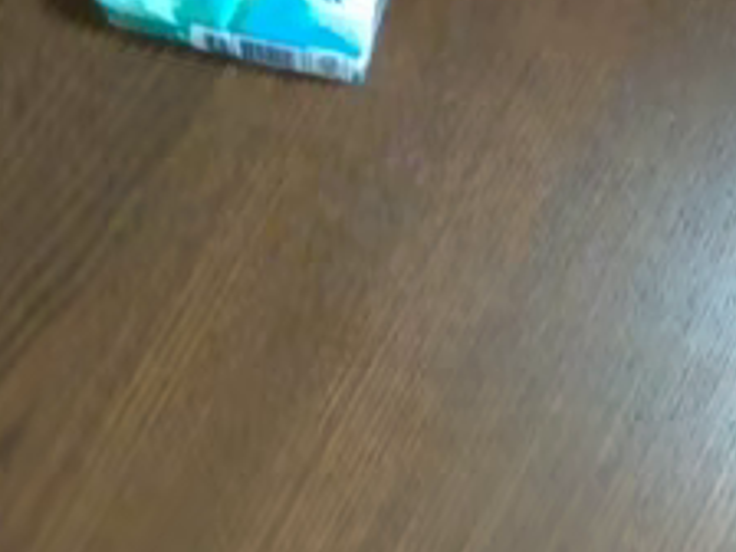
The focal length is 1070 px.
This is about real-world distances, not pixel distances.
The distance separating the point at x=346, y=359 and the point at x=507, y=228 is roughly 2.4 inches.
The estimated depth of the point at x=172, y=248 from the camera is 12.1 inches.
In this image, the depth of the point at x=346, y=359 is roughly 12.2 inches.
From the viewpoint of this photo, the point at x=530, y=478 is 12.3 inches away.
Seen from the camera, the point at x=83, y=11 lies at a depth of 12.2 inches.
